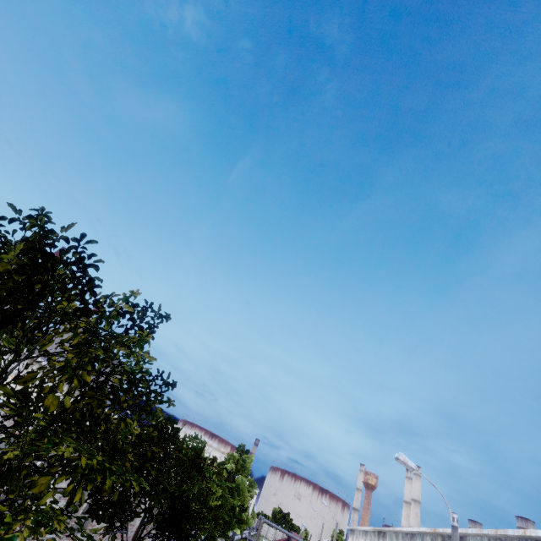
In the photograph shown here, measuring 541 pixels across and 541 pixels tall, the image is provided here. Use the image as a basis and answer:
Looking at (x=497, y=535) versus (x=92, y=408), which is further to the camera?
(x=497, y=535)

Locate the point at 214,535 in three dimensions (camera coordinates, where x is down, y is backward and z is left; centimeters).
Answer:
(1886, -1925, 400)

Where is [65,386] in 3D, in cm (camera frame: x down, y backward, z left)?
(1609, -3744, 2837)

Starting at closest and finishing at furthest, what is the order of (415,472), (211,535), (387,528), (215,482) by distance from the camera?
(215,482), (211,535), (387,528), (415,472)

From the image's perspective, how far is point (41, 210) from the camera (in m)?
5.00

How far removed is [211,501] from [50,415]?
40.0ft

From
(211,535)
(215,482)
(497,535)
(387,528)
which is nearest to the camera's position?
(215,482)

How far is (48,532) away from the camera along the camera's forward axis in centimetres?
395

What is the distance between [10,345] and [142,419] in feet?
14.8

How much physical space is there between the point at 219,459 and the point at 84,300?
6252cm

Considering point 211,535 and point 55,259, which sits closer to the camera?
point 55,259

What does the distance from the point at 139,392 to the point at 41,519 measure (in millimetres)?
1716

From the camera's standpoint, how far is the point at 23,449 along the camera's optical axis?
291cm

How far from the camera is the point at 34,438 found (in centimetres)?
323

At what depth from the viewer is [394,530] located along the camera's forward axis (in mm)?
27234

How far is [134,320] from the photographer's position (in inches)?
236

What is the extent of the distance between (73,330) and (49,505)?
2315 millimetres

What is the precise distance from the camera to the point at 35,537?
164 inches

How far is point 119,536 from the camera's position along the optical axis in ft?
62.4

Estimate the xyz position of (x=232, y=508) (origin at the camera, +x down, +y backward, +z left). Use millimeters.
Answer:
(17291, -19656, 2795)

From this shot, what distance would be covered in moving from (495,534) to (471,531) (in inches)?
93.5

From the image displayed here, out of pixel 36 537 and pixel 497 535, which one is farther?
pixel 497 535

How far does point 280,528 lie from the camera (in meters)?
61.2
